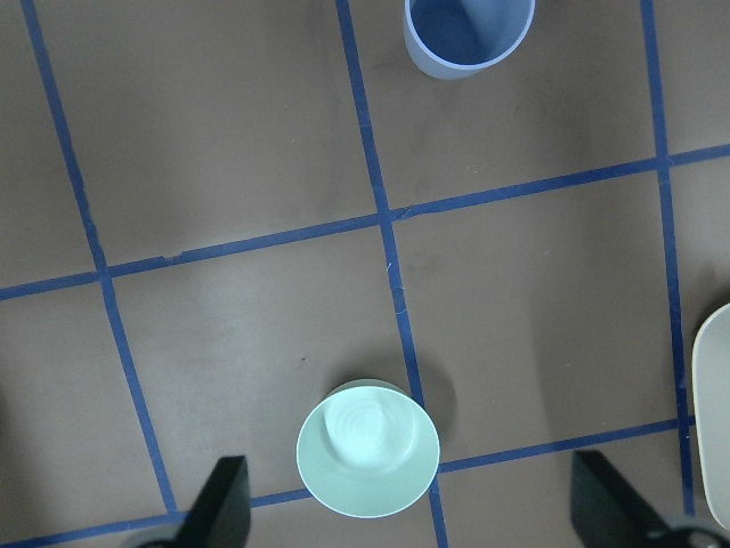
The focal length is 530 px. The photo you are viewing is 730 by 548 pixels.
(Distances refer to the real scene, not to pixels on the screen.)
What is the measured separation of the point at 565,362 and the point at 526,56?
26.1 centimetres

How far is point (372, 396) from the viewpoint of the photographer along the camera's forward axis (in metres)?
0.471

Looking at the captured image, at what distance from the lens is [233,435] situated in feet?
1.575

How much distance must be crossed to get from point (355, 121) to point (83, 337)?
0.298 metres

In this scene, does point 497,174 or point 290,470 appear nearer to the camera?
point 497,174

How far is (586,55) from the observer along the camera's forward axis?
16.57 inches

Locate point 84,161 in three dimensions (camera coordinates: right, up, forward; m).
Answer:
(-0.230, 0.092, 0.432)

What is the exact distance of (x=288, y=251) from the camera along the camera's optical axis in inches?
17.65

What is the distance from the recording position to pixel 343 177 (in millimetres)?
437

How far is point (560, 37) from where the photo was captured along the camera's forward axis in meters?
0.418

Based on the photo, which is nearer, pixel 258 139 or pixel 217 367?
pixel 258 139

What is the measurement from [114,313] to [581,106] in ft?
1.399

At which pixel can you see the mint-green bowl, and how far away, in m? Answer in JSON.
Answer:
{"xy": [367, 448], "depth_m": 0.481}

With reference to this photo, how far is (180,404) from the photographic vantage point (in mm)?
474

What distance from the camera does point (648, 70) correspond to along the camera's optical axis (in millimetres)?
423

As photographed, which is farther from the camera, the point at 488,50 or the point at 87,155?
the point at 87,155

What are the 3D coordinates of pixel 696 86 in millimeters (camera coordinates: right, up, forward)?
(266, 152, 426)

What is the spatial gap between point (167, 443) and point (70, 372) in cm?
10.5
